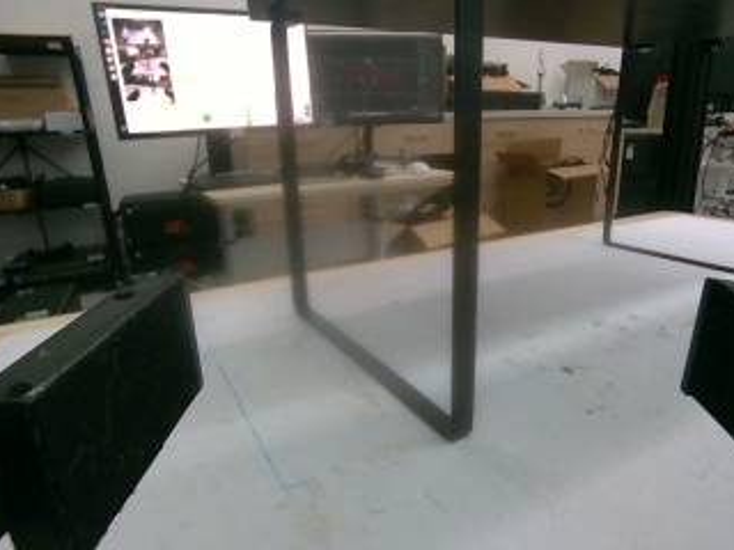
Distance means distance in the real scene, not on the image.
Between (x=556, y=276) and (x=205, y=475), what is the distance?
13.51 inches

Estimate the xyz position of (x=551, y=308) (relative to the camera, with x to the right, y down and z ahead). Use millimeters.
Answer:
(139, 25, 367)

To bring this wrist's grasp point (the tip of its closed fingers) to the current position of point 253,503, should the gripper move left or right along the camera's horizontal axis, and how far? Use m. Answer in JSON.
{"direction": "left", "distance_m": 0.059}

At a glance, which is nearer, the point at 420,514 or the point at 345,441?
the point at 420,514

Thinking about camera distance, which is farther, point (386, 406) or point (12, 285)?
point (12, 285)

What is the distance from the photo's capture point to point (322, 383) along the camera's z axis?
0.277 m

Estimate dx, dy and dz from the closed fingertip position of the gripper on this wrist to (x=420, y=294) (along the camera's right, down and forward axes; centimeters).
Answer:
(3.0, 0.8, 29.7)

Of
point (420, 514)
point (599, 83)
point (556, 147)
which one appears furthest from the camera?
point (599, 83)

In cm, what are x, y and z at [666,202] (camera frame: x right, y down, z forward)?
(89.6, -21.6, 144.2)

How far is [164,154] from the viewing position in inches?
113.56

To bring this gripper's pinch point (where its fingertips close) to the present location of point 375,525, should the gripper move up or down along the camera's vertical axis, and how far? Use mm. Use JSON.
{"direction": "down", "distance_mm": 82}

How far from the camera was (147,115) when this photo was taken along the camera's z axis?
4.919 ft

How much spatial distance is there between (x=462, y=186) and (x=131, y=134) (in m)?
1.541

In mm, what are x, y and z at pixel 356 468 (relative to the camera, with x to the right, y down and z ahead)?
(-4, 81, 208)

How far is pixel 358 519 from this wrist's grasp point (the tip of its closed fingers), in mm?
108

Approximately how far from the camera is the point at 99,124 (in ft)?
8.907

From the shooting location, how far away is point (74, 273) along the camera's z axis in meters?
2.441

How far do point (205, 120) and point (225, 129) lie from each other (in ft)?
0.217

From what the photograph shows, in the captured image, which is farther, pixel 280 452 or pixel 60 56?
pixel 60 56

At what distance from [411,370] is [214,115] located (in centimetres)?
148.4

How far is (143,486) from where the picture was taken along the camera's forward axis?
0.205 meters

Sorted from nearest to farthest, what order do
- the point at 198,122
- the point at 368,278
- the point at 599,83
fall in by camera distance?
the point at 368,278
the point at 198,122
the point at 599,83

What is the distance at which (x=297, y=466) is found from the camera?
0.694 ft

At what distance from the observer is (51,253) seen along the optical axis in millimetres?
2679

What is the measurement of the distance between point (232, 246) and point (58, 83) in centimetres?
161.1

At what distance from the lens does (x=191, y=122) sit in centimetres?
155.0

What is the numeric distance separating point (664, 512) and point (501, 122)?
3005 mm
